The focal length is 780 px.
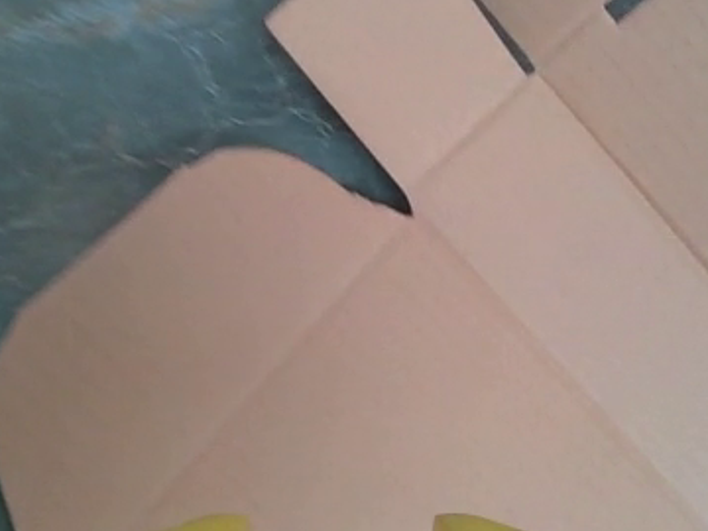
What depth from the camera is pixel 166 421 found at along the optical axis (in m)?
0.136

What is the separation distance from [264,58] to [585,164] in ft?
0.237

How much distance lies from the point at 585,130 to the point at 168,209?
0.296 feet

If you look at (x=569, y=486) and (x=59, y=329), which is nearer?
(x=59, y=329)

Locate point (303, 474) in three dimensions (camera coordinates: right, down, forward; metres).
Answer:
(-0.010, 0.040, 0.147)

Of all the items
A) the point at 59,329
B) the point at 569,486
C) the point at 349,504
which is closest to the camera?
the point at 59,329

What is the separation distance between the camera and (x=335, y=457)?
0.495 ft

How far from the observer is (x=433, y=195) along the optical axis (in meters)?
0.162

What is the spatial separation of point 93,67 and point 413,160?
6.5cm

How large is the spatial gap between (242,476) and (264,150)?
0.064 m

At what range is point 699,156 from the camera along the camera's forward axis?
0.165 metres

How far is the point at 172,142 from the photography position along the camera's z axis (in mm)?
146

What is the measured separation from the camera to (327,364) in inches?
6.04

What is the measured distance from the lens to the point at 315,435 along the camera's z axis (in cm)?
15.0

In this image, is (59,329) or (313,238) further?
(313,238)

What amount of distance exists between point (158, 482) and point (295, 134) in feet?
0.241

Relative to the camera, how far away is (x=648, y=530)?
0.588ft

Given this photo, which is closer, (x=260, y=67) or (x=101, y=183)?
(x=101, y=183)

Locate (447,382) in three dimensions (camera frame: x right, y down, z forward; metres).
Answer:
(0.020, 0.025, 0.166)

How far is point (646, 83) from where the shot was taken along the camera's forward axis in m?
0.162

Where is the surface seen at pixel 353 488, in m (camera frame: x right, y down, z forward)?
(0.000, 0.044, 0.151)

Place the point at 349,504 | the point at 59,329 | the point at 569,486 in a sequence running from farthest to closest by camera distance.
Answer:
the point at 569,486
the point at 349,504
the point at 59,329

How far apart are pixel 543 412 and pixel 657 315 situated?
3.4 cm
